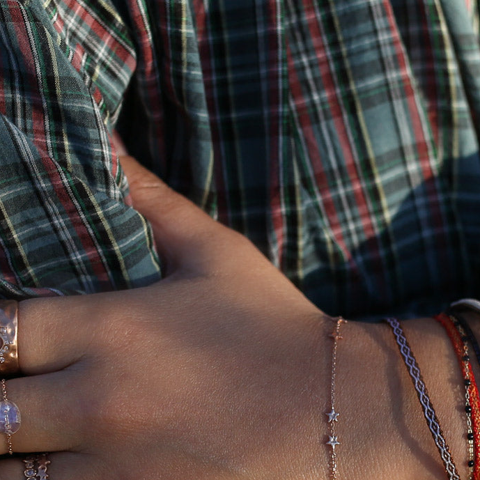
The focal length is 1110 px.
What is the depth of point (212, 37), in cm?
30.6
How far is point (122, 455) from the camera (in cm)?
27.7
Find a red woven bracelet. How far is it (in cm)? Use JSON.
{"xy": [469, 411], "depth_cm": 28.0}
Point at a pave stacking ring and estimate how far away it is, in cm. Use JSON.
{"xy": [6, 337], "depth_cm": 28.0}
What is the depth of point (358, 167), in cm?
31.4
